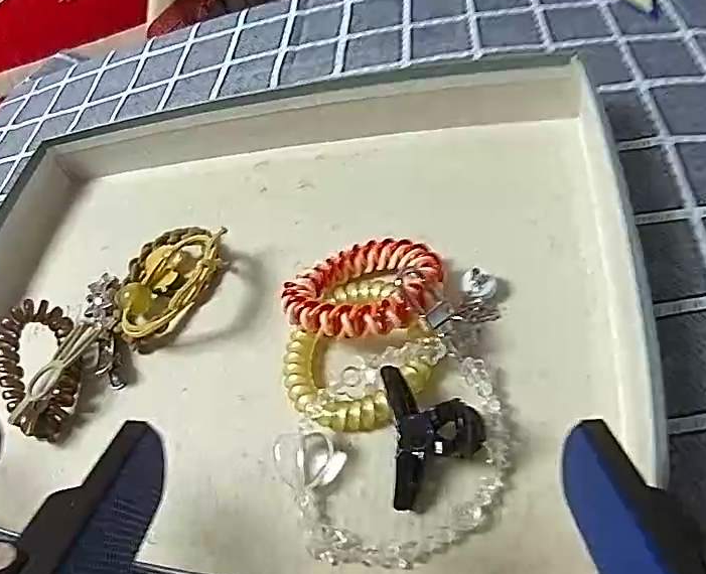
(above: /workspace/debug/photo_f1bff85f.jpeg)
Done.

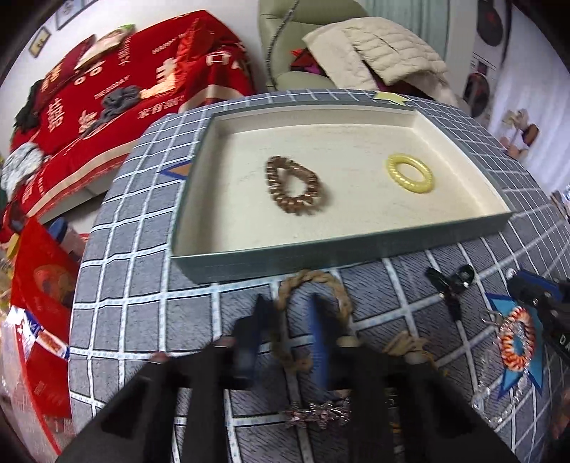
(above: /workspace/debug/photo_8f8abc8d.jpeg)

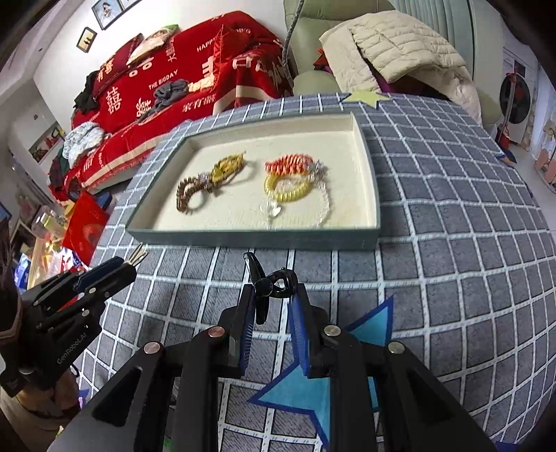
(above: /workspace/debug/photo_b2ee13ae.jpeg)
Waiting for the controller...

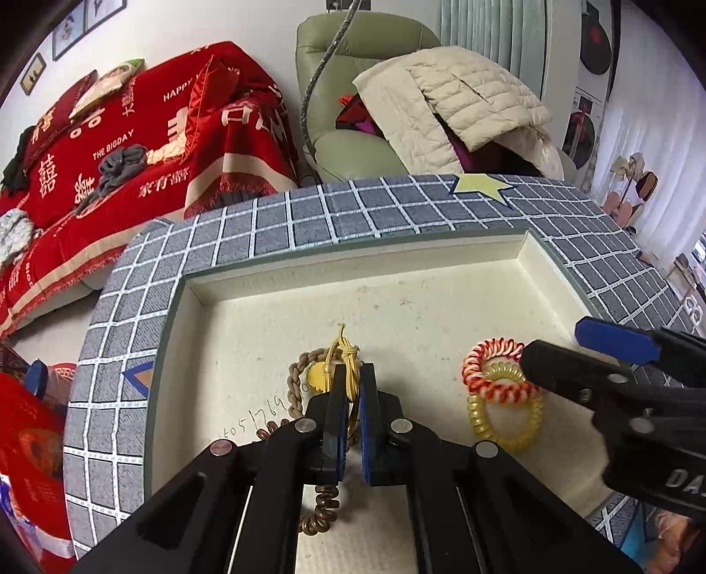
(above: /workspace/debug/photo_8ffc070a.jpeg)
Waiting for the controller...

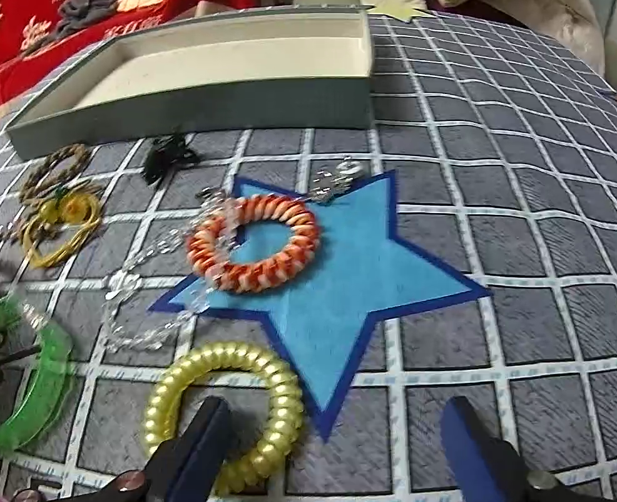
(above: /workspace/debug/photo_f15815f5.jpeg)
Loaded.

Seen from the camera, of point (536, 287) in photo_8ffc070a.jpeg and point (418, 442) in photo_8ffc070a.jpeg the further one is point (536, 287) in photo_8ffc070a.jpeg.
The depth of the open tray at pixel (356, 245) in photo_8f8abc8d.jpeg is 12 cm.
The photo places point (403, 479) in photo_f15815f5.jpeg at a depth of 10 cm.
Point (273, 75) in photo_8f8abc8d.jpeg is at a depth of 74 cm.
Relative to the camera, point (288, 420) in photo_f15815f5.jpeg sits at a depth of 11 cm.
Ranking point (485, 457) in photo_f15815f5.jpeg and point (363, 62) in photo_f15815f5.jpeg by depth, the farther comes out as point (363, 62) in photo_f15815f5.jpeg.
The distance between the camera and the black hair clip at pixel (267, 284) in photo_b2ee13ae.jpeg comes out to 12 cm.
